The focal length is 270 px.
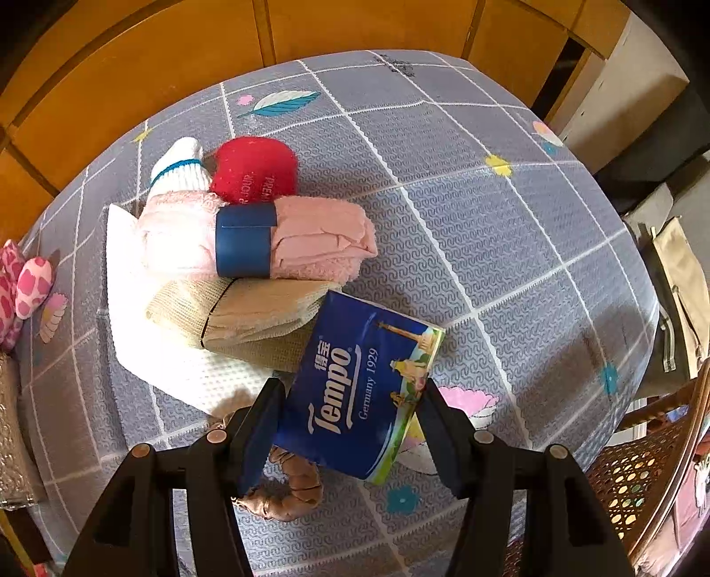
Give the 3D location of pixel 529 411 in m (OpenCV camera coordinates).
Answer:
(0.117, 0.066, 0.141)

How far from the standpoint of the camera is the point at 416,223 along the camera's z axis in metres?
0.177

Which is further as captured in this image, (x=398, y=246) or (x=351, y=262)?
(x=398, y=246)

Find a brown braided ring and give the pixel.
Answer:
(289,496)

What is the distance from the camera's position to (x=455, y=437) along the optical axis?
2.92 inches

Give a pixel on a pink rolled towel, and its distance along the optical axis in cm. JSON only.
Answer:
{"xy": [310, 239], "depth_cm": 12.2}

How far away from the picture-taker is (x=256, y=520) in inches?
4.67

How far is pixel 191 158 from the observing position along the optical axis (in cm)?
13.7

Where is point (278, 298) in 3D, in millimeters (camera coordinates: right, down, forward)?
(-31, -5, 118)

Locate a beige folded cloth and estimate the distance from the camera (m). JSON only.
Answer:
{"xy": [249, 323], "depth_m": 0.113}

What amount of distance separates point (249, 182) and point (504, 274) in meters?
0.178

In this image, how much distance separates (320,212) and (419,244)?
0.076 meters

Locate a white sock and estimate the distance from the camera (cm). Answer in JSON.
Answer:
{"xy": [177, 166], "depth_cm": 13.4}

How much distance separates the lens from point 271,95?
21.9 cm

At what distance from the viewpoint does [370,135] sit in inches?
7.95

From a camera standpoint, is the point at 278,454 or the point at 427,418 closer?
the point at 427,418

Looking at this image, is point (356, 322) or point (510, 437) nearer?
point (356, 322)

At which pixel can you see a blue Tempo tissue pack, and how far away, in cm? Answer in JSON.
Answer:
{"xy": [355, 399], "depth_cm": 10.4}

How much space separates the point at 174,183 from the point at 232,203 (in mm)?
46

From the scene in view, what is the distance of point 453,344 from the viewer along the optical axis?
0.153m

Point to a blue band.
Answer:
[244,242]

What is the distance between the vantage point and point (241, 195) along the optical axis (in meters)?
0.143

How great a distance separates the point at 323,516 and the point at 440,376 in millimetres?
107
